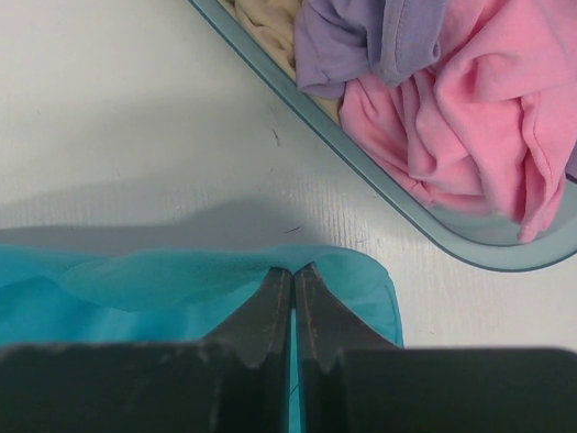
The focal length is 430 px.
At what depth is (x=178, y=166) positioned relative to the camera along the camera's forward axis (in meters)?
0.311

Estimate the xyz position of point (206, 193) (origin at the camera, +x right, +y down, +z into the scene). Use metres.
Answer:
(-0.060, -0.016, 0.313)

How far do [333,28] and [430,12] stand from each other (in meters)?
0.073

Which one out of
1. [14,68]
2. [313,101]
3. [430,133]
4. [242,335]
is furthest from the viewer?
[14,68]

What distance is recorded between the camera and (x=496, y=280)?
32.9 cm

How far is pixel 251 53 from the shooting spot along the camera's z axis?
243mm

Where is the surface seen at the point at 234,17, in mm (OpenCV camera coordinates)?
(-31, -115, 247)

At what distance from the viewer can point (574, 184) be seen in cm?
27.4

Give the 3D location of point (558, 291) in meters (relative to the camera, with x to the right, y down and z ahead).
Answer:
(0.214, 0.060, 0.333)

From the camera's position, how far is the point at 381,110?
25.0cm

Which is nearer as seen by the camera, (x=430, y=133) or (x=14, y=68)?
(x=430, y=133)

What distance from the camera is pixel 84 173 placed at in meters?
0.307

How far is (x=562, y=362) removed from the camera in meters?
0.032

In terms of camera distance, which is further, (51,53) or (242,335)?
(51,53)

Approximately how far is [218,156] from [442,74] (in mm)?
172

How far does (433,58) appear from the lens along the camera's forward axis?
182 millimetres

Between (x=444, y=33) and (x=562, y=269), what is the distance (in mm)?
243

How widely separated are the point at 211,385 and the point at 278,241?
11.27 inches

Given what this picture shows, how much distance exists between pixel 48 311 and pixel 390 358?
0.988ft

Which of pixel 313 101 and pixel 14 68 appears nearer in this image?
pixel 313 101

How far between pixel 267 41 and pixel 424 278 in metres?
0.205

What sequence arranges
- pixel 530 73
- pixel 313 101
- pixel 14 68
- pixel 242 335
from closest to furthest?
pixel 242 335 < pixel 530 73 < pixel 313 101 < pixel 14 68

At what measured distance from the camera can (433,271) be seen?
1.069 feet
